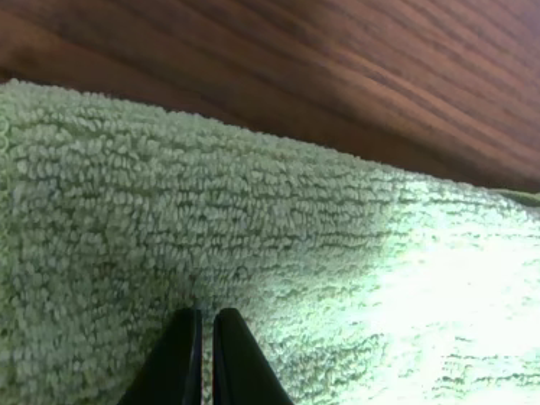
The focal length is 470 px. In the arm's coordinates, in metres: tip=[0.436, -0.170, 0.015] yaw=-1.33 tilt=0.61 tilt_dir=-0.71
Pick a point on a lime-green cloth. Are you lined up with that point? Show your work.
Lime-green cloth: at (71, 217)
Where the gripper would land if it went straight down: (150, 290)
Error right in the image ≈ -0.024 m
Error up in the image ≈ 0.027 m
Image right, in the arm's axes = (cos(yaw), sin(yaw)) = (cos(-1.33), sin(-1.33)) = (0.238, -0.971)
Image up, in the arm's axes = (-sin(yaw), cos(yaw)) = (0.971, 0.238)
Move = error right * image right + error up * image up = -0.024 * (0.238, -0.971) + 0.027 * (0.971, 0.238) = (0.021, 0.030) m
Goal = tip + move = (0.436, -0.170) + (0.021, 0.030) = (0.457, -0.140) m
Length of the move = sqrt(0.021^2 + 0.030^2) = 0.037 m
Lined up (within 0.02 m)? 0.037 >= 0.02, so no
